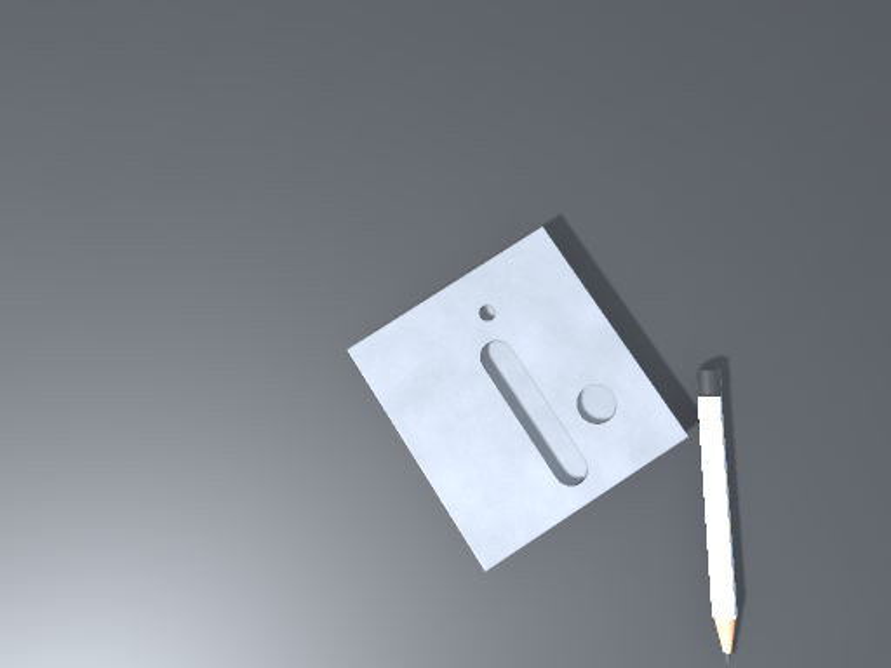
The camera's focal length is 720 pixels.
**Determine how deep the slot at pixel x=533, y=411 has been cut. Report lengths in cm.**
0.6

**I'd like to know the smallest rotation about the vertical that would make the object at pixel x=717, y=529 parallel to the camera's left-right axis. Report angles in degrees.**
90

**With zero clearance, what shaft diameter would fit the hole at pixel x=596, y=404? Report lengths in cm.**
1.8

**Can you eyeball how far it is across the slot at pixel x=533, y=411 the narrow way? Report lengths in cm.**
1.6

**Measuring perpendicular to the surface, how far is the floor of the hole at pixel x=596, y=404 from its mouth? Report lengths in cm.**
0.4

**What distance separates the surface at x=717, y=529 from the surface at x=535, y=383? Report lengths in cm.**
10.2

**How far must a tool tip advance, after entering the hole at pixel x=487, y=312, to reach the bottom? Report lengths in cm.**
0.5

